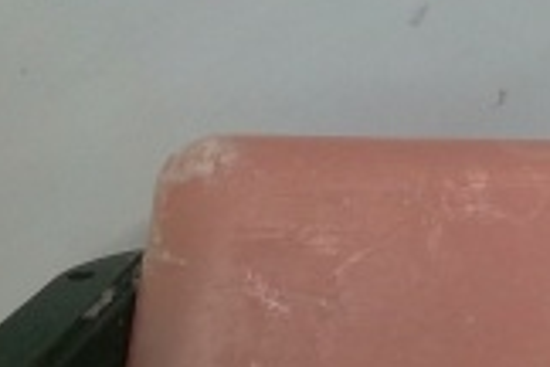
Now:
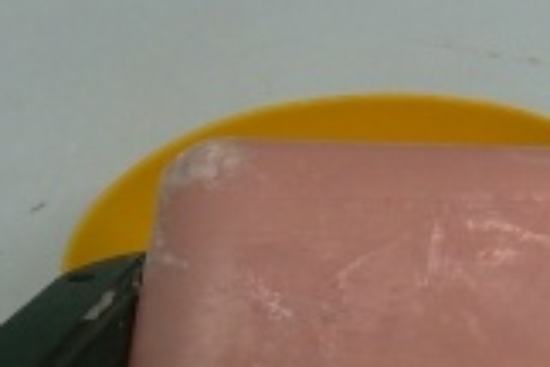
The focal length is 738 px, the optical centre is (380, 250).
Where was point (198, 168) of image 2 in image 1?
moved
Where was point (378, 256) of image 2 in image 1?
moved
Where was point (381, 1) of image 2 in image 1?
out of view
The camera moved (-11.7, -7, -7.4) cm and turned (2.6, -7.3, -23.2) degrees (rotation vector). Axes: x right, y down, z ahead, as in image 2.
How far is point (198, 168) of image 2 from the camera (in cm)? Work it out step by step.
Same point in image 1: it moved, so can't triangulate
Depth: about 8.4 cm
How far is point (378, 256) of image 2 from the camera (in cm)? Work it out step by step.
Same point in image 1: it moved, so can't triangulate
Depth: about 8.0 cm
